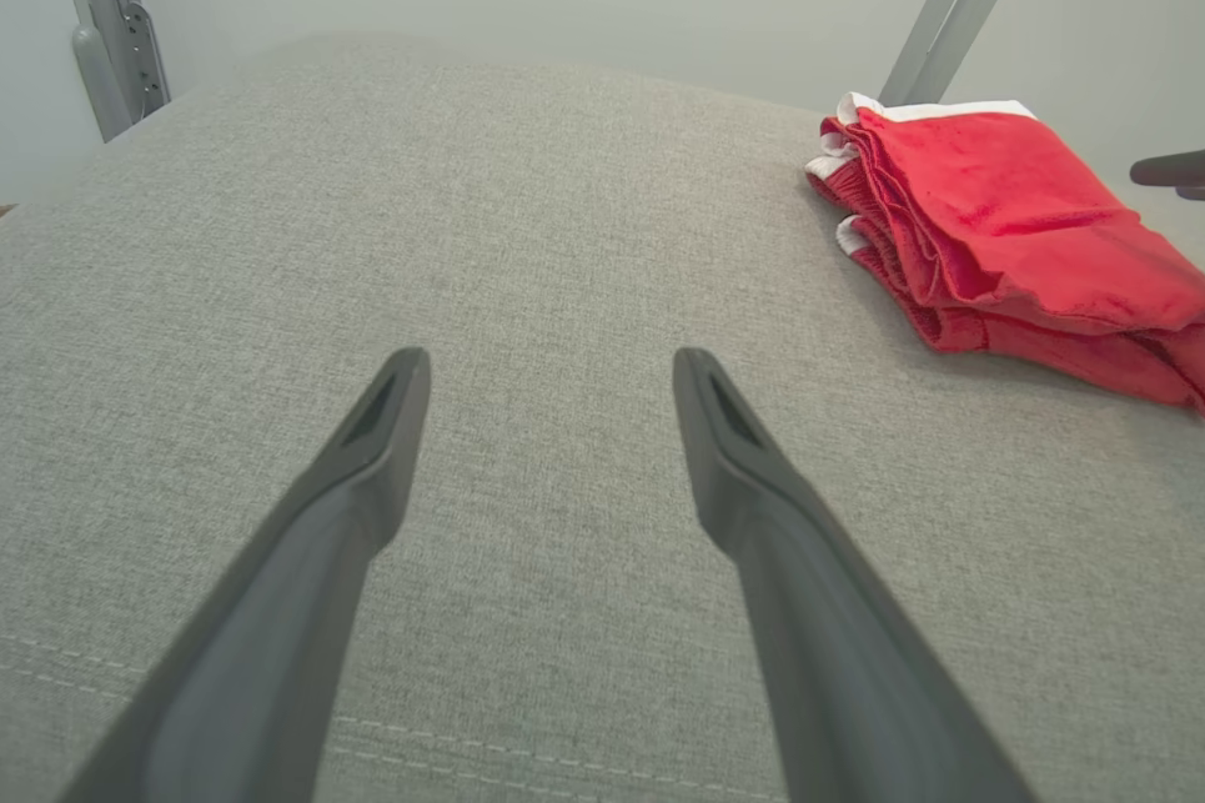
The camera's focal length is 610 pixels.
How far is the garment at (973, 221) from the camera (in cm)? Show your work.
True span ≈ 19.7 cm
Opposite edges: (845, 102), (1169, 405)
Span in the image = √((1169 − 845)² + (405 − 102)²) = 444 px
Distance from the camera = focal length × true span / span in the image = 610 × 19.7 / 444 = 27.1 cm
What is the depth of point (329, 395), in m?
0.21
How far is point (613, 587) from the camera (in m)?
0.18
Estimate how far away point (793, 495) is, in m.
0.07
